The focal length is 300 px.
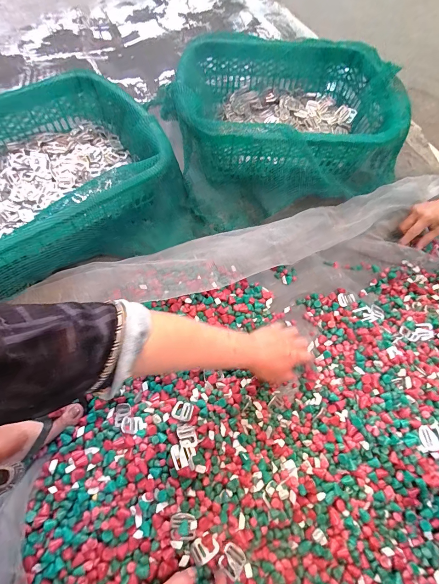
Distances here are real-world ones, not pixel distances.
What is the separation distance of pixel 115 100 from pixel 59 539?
77.7 centimetres

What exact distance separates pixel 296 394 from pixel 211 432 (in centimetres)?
16.6

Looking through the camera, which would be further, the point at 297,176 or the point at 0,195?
the point at 297,176

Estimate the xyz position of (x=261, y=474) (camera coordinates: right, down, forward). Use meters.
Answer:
(0.063, 0.269, 0.438)

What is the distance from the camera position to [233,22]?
1.081 meters

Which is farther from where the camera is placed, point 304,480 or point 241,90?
point 241,90

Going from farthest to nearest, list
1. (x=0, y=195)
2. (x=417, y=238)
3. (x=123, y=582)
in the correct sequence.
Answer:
(x=417, y=238) → (x=0, y=195) → (x=123, y=582)

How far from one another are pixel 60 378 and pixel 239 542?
354 mm

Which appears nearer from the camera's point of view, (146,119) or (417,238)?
(146,119)

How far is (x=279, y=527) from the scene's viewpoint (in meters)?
0.408

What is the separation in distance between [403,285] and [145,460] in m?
0.574

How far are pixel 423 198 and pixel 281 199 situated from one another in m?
0.320

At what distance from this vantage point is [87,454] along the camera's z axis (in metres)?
0.438

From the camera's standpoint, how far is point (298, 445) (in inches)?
18.32

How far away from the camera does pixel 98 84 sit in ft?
2.020

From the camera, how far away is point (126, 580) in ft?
1.246

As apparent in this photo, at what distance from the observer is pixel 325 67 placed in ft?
2.482

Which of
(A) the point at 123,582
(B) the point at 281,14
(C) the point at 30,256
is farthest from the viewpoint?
(B) the point at 281,14

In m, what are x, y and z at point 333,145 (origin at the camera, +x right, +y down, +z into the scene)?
(0.228, -0.294, 0.595)

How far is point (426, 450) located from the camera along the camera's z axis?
0.456m

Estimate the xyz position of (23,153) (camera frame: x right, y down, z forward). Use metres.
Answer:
(-0.384, -0.271, 0.583)

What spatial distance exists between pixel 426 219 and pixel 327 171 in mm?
231

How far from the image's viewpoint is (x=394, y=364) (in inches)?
19.82
